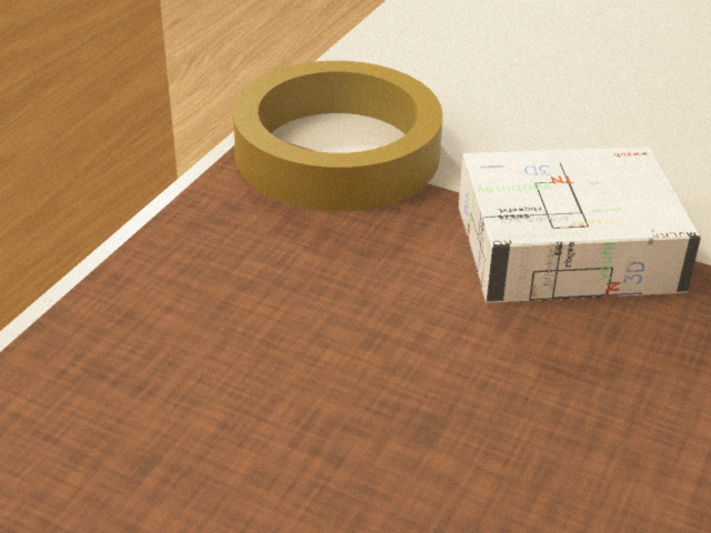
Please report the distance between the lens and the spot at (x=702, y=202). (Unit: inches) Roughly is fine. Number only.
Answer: 21
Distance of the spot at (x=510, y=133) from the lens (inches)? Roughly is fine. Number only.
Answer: 23
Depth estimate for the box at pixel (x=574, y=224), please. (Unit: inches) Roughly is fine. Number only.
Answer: 18
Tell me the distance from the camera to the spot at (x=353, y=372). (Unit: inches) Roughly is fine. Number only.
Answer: 17
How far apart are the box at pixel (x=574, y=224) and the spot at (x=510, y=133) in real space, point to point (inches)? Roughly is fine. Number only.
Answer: 5
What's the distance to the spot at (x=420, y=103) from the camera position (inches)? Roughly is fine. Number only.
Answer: 22
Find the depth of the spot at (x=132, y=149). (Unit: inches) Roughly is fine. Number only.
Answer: 45
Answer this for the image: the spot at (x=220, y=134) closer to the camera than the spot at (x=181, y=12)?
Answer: yes
